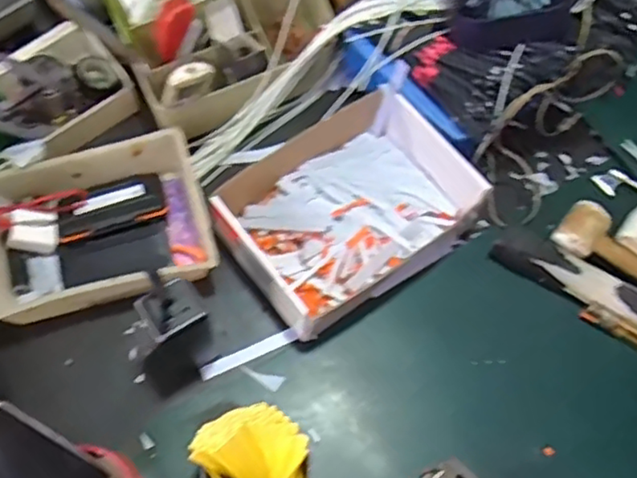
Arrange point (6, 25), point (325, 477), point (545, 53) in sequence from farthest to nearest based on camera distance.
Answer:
point (6, 25) → point (545, 53) → point (325, 477)

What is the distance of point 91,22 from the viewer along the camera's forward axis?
67.9 centimetres

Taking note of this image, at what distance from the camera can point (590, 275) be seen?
701mm

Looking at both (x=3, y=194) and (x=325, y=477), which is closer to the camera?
(x=325, y=477)

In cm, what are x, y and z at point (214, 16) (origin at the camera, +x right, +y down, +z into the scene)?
(-11.8, -24.3, 73.6)

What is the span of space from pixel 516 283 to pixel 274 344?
0.901 ft

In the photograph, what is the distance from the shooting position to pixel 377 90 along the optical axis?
2.434ft

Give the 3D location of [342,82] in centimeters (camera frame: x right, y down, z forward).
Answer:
(2.7, -19.4, 84.6)

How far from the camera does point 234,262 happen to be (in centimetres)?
71.6

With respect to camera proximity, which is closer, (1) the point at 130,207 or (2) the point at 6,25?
(1) the point at 130,207

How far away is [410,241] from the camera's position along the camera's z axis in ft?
2.371

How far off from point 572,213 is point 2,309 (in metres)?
0.611

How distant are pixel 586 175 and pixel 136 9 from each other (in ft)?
1.819

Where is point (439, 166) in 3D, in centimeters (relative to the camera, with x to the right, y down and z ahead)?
(13.3, -7.8, 74.6)

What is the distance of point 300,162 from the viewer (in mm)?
748

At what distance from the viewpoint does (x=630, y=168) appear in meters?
0.799

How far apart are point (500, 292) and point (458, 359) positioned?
92 mm

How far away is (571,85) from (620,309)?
9.62 inches

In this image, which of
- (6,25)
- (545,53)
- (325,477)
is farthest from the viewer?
(6,25)

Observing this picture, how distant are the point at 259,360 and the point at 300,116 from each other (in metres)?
0.345

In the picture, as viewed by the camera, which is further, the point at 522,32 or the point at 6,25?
the point at 6,25

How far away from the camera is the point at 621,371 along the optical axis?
2.279 feet

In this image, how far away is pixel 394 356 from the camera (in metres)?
0.690
